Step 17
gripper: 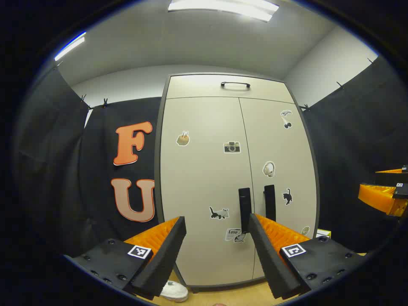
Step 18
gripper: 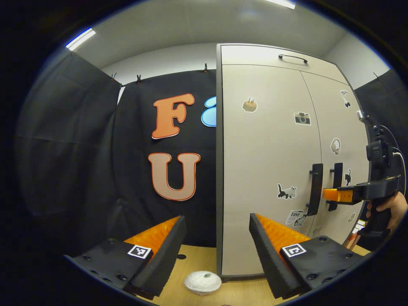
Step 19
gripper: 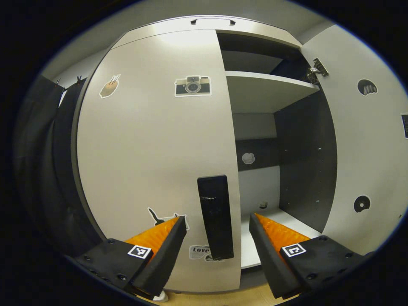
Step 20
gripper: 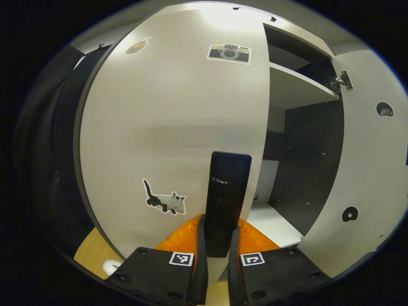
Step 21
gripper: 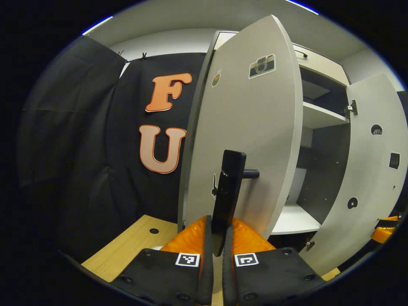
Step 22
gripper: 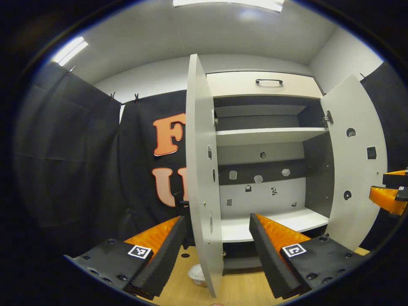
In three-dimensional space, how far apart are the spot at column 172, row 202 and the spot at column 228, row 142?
approx. 545 mm
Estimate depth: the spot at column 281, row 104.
approx. 509 mm
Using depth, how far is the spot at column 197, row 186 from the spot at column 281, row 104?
approx. 570 mm
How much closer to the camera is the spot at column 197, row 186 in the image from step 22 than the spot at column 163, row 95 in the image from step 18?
643 mm
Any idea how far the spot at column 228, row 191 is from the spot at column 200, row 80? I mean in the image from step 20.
approx. 135 mm
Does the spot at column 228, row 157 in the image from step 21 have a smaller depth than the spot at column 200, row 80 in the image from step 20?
yes
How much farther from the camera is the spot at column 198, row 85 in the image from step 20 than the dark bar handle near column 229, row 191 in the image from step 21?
31 mm
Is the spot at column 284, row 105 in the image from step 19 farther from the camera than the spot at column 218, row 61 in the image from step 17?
no
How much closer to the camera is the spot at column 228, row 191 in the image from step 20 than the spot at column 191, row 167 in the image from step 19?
57 mm
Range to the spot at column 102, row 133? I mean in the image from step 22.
approx. 817 mm
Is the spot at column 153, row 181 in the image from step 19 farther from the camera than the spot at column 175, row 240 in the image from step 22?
yes
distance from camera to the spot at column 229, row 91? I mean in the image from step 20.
approx. 137 mm
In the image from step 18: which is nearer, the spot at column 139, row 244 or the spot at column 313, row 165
the spot at column 139, row 244
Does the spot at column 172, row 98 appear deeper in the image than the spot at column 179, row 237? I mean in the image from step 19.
yes
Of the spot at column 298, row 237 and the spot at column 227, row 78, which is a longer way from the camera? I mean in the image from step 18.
the spot at column 227, row 78
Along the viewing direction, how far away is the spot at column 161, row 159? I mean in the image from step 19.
approx. 161 mm
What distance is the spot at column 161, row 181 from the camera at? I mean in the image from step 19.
approx. 161 mm
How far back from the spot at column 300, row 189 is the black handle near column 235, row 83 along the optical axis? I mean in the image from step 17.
approx. 139 mm
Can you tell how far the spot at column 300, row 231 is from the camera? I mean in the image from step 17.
approx. 281 mm
